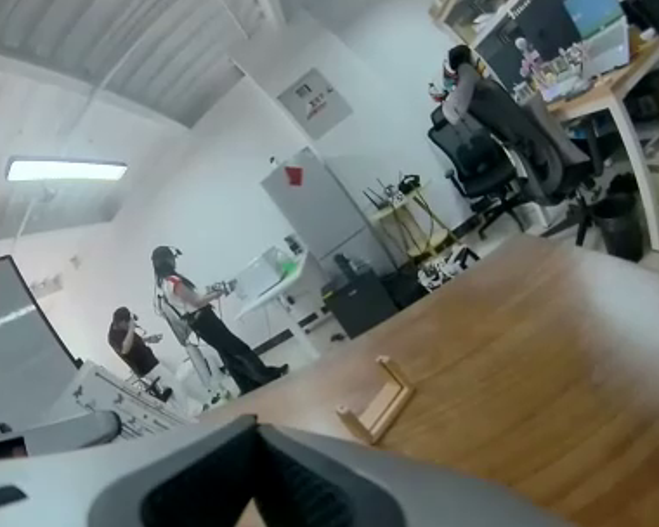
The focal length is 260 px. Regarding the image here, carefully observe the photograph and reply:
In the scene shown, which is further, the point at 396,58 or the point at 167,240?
the point at 167,240

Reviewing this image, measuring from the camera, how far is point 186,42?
1.743 m

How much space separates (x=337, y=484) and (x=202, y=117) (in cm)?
338.3

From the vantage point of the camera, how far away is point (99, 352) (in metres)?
3.114

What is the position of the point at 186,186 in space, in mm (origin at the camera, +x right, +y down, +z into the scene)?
(-1628, -945, 2719)

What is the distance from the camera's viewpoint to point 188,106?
2.478 metres

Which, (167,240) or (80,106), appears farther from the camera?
(167,240)

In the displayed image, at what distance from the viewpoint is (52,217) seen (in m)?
1.954

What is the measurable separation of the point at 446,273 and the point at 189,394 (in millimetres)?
2963

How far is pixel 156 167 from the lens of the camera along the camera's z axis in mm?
2683

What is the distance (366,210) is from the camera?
2.591 m

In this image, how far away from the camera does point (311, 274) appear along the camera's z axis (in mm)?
2892

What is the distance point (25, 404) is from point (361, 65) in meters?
3.403

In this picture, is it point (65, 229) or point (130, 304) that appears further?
point (130, 304)

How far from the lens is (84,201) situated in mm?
2275

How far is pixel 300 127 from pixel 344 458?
2.755 metres

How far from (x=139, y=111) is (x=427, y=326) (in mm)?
2701

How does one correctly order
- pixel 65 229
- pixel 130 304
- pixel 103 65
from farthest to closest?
1. pixel 130 304
2. pixel 65 229
3. pixel 103 65

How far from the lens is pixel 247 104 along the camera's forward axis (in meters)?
2.551

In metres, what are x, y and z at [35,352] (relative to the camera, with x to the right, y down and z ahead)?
(-1.082, 0.336, 0.560)

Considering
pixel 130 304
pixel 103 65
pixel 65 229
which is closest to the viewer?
pixel 103 65

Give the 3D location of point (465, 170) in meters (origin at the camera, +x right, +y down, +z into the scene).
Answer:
(1.278, -0.845, 2.388)

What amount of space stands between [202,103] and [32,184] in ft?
6.764
